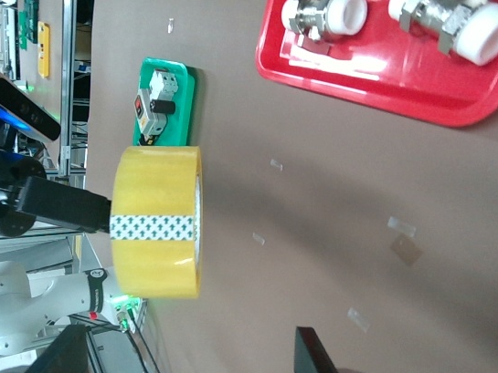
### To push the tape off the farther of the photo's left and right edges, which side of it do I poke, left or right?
left

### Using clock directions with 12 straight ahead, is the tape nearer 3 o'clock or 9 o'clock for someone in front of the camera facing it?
3 o'clock

